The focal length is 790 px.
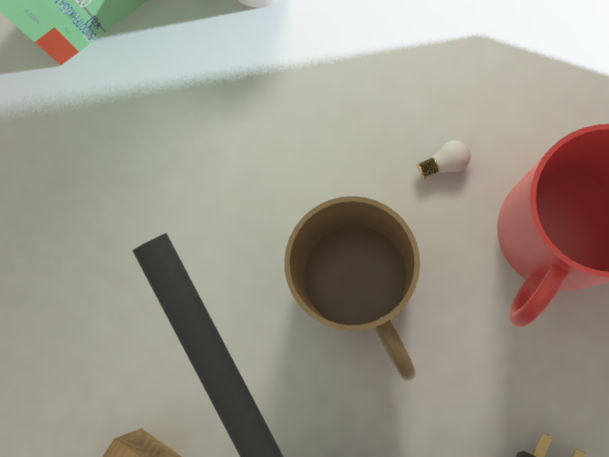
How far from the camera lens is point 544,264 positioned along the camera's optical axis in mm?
462

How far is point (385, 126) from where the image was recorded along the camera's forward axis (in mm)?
559

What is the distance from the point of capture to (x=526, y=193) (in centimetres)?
44.6

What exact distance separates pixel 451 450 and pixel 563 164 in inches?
7.82

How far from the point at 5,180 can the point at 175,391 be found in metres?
0.200

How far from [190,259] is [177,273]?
122mm

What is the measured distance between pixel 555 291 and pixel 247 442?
0.187m

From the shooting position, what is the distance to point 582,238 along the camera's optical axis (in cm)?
53.4

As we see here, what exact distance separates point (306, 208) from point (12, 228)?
216 mm

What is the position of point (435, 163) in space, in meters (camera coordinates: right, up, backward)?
(0.087, 0.043, -0.537)

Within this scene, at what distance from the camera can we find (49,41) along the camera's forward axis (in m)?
0.549

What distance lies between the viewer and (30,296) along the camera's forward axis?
56.3cm

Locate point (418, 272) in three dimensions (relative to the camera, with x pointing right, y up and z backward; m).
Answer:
(0.062, -0.024, -0.441)

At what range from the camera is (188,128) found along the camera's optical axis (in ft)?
1.873

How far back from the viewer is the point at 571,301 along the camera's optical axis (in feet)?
1.748

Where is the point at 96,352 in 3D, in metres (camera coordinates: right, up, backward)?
(-0.147, -0.087, -0.554)

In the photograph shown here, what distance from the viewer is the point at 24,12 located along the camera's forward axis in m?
0.503
